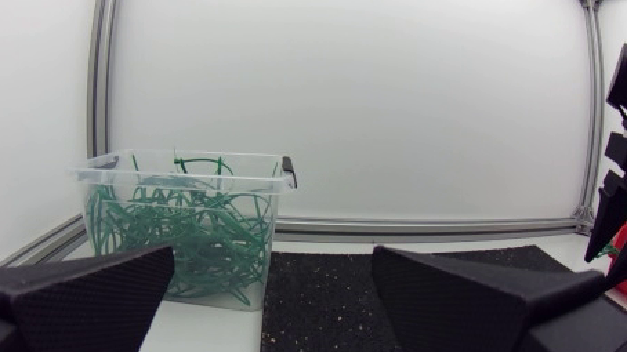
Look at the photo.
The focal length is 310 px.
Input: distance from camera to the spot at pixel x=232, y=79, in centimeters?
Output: 57.8 centimeters.
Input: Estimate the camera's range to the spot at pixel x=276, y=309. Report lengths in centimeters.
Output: 35.5 centimeters.
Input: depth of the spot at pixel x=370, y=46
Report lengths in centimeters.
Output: 59.3 centimeters.
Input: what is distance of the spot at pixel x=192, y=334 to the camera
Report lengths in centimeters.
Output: 29.8 centimeters.
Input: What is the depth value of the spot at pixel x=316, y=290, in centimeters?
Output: 40.7 centimeters.
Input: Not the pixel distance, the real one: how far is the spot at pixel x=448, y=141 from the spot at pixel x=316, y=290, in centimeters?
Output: 44.7 centimeters.
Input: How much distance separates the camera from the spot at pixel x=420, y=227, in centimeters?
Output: 63.6 centimeters.
